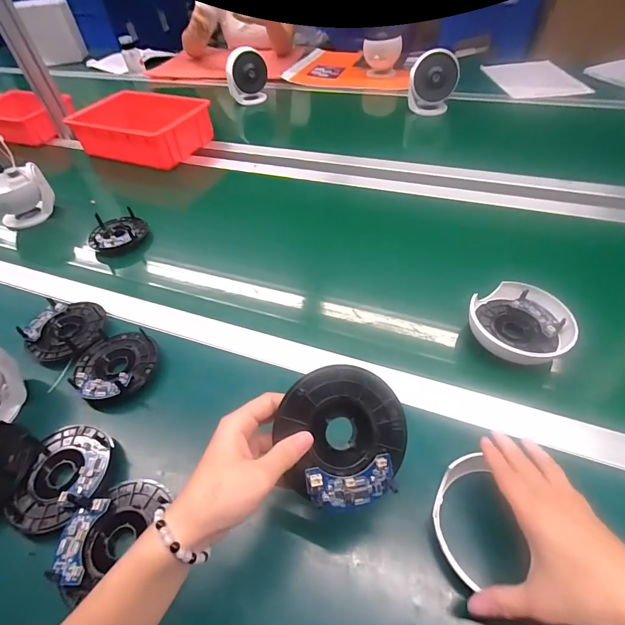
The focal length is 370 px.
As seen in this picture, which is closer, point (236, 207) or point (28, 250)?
point (28, 250)

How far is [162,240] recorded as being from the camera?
1044 millimetres

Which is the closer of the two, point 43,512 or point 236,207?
point 43,512

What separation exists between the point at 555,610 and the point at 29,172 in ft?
3.045

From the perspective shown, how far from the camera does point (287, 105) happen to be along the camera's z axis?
1.355 metres

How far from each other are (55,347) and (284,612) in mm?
421

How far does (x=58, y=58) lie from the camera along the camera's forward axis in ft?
4.552

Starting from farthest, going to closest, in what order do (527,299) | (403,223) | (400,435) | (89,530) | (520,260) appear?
1. (403,223)
2. (520,260)
3. (527,299)
4. (89,530)
5. (400,435)

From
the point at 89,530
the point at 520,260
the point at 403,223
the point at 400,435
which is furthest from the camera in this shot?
the point at 403,223

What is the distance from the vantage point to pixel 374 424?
0.946 feet

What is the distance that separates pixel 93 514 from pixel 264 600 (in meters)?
0.173

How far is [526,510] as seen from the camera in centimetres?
27.2

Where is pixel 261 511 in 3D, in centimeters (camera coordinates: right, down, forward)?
(-5.0, 19.5, 36.0)

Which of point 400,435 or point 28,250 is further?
point 28,250

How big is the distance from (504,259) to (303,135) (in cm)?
86.2

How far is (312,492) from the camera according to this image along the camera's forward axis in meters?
0.265

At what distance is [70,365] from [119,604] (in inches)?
13.25

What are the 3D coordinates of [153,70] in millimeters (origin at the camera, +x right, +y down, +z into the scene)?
(-570, -867, 1313)

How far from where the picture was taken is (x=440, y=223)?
115.0cm

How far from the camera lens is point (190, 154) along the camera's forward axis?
2.884ft

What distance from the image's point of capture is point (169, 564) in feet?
0.735

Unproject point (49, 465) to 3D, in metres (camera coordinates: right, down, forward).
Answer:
(-0.271, 0.157, 0.377)

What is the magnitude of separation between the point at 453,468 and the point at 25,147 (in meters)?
1.231
